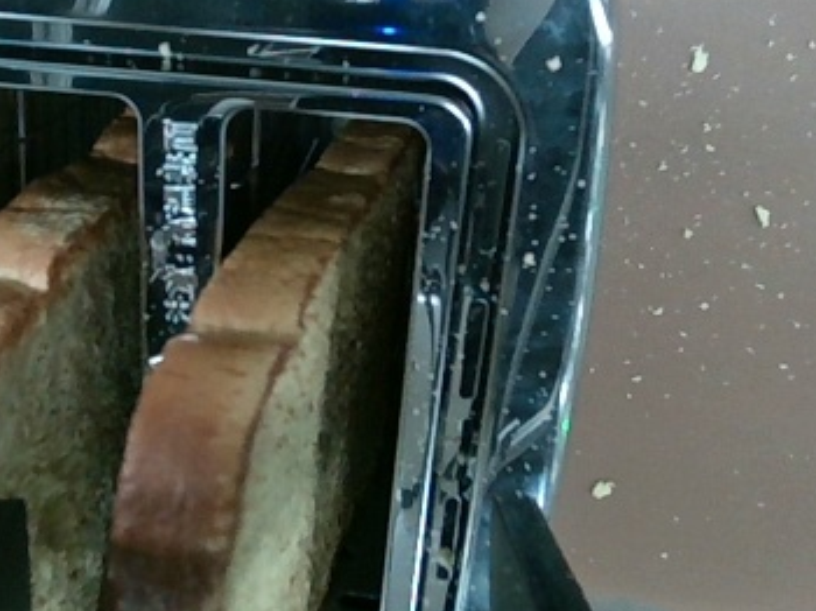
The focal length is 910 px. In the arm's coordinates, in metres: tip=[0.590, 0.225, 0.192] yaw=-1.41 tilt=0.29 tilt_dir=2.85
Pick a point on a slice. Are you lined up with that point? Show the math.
Slice: pixel (255, 430)
Spot straight below the gripper: (260, 526)
Error right in the image ~ 0.003 m
Error up in the image ~ 0.032 m
Image right, in the arm's axes = (cos(yaw), sin(yaw)) = (cos(-1.41), sin(-1.41)) = (0.160, -0.987)
Image up, in the arm's axes = (-sin(yaw), cos(yaw)) = (0.987, 0.160)
Move = error right * image right + error up * image up = 0.003 * (0.160, -0.987) + 0.032 * (0.987, 0.160) = (0.032, 0.002) m
Goal = tip + move = (0.590, 0.225) + (0.032, 0.002) = (0.622, 0.227) m
Distance to move = sqrt(0.032**2 + 0.002**2) = 0.032 m
Lined up (within 0.02 m)? 0.032 >= 0.02, so no
